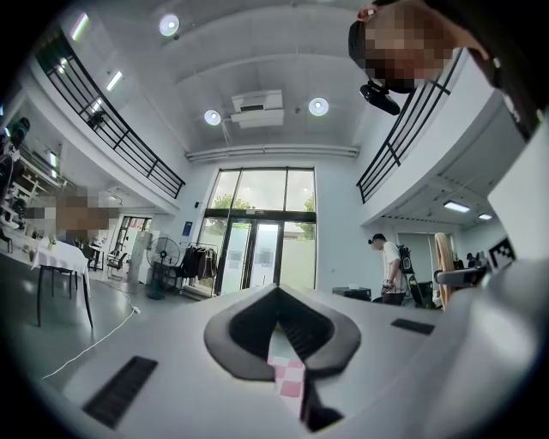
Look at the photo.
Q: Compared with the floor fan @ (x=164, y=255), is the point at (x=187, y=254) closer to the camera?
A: No.
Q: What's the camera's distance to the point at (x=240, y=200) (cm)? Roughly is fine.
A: Roughly 402 cm.
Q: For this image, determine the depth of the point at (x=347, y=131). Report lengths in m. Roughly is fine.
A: Roughly 3.51 m.
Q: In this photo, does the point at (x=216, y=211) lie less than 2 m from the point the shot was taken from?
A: No.
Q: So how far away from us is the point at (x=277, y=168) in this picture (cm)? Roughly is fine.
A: Roughly 433 cm.
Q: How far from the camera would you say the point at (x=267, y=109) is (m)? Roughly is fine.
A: Roughly 3.02 m.
